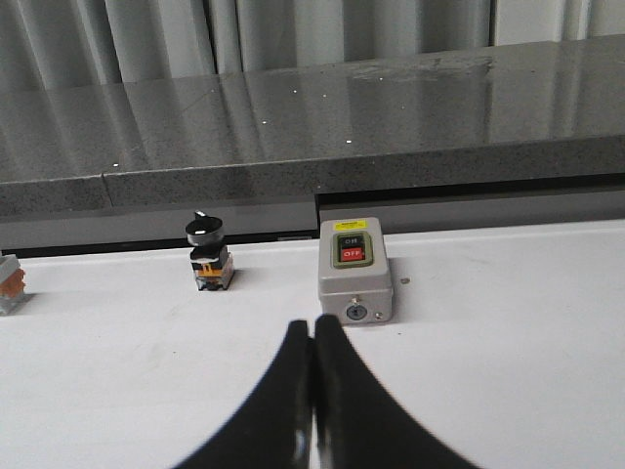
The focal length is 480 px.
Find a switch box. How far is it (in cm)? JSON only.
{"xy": [354, 273], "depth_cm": 37.7}
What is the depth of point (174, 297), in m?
0.462
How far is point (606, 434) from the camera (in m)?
0.284
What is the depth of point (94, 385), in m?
0.367
